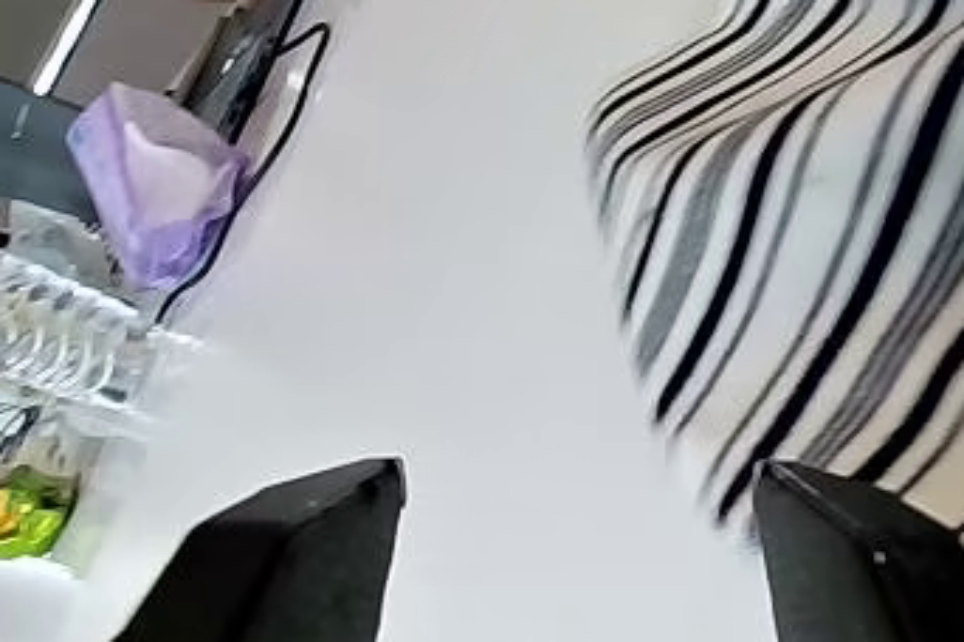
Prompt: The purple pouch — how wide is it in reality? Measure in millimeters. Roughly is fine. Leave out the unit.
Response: 122

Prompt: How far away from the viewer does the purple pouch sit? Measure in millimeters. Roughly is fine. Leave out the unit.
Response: 540

